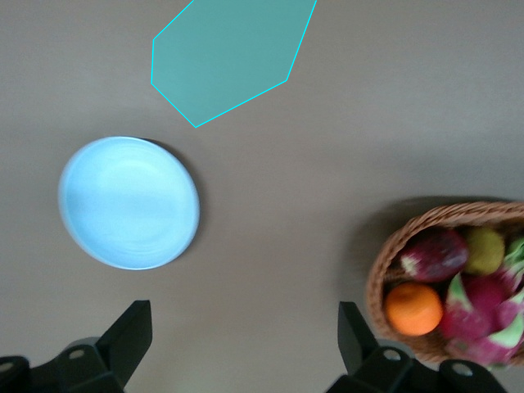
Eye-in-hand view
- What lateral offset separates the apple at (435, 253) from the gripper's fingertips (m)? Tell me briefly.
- About 0.227 metres to the right, I think.
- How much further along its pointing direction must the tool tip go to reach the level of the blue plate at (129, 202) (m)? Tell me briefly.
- Still 0.309 metres.
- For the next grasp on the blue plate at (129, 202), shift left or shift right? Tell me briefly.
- Left, as far as I can tell.
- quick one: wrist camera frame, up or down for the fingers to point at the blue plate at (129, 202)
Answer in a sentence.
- It has to go up to point at the blue plate at (129, 202).
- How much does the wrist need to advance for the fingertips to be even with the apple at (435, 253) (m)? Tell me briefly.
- About 0.235 metres along the axis.
